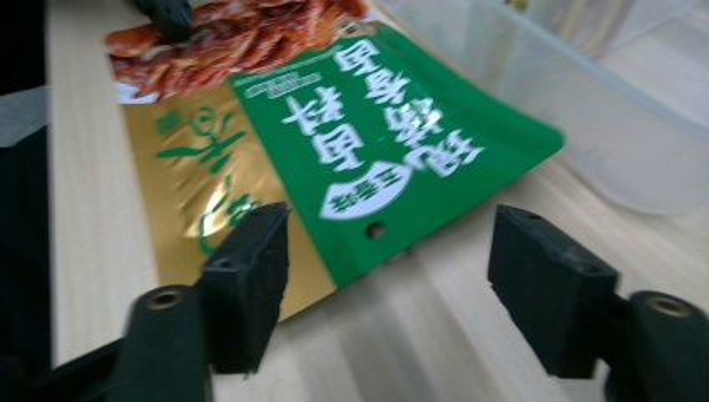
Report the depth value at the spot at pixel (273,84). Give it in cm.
approximately 19.7cm
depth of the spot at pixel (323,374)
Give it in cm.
approximately 12.2cm
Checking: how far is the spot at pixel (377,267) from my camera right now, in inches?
approximately 5.5in
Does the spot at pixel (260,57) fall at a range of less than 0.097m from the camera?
no
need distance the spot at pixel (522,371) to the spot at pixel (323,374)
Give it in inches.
approximately 2.6in
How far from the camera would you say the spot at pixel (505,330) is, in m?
approximately 0.123m
